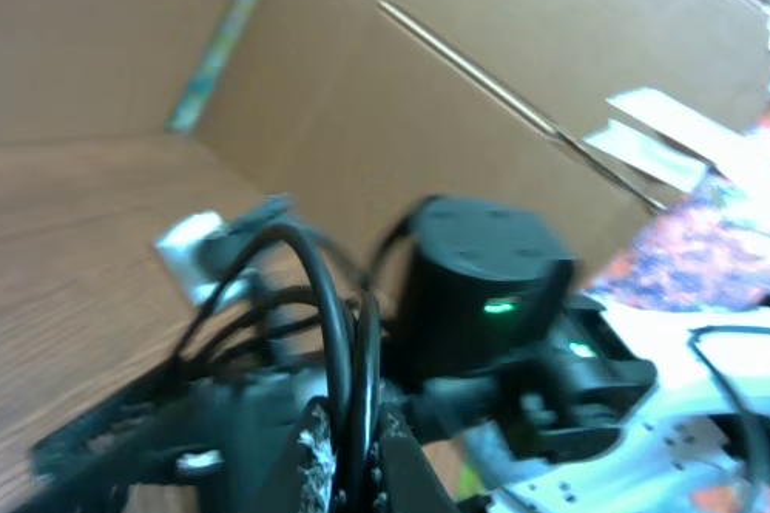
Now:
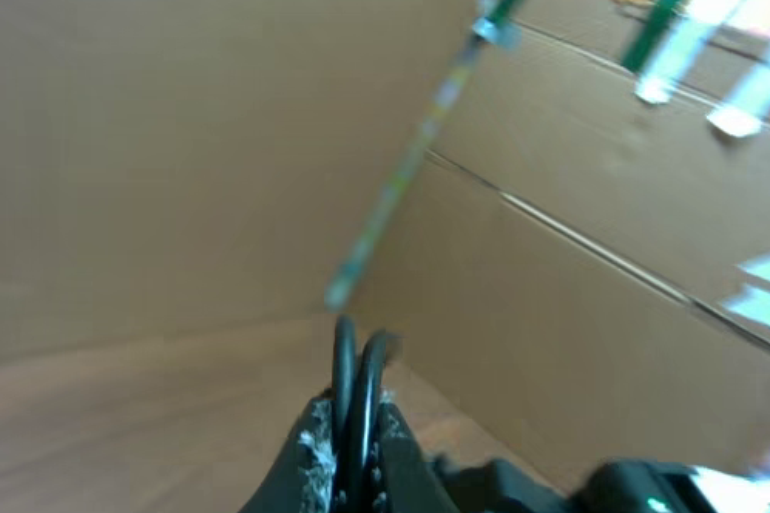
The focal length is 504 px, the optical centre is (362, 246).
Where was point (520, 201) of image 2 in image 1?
[399, 11]
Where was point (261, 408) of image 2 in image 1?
[83, 241]
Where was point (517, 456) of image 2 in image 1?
[376, 285]
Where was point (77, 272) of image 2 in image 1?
out of view
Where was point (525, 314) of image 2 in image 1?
[394, 142]
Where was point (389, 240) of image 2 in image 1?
[247, 51]
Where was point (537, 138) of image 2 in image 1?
out of view
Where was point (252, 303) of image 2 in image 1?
[68, 117]
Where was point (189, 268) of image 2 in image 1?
out of view
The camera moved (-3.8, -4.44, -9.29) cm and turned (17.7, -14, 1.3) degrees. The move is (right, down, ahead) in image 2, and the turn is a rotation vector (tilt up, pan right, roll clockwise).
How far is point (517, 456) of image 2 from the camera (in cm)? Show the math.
Match in image 1: (376, 285)
Lens distortion: small
Corrected for the turn = (376, 285) rotated by (-17.7, 14, -1.3) degrees = (513, 455)
Parallax in x = 513 - 517 = -4 px, too small to triangulate
Estimated depth: about 100.7 cm
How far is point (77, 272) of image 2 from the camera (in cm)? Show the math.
Match in image 1: out of view, so can't triangulate
Estimated depth: about 64.7 cm
